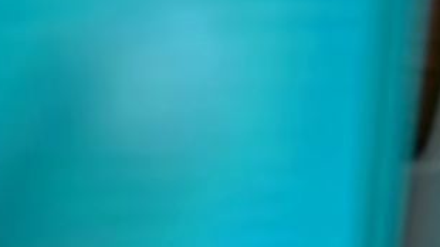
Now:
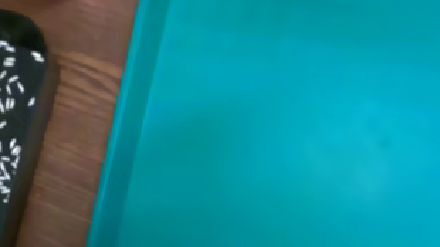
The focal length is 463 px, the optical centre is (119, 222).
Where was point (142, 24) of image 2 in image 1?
out of view
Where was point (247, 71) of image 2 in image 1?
out of view
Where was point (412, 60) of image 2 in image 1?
out of view
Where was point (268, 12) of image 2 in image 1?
out of view
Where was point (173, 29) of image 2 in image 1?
out of view
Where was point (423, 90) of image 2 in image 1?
out of view
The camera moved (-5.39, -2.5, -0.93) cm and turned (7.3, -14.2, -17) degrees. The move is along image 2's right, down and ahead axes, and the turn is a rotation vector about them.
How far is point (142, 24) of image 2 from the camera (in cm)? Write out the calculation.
Same point in image 1: out of view, so can't triangulate
Depth by eye ≈ 27.0 cm
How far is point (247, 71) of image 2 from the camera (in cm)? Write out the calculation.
Same point in image 1: out of view, so can't triangulate
Depth by eye ≈ 27.1 cm
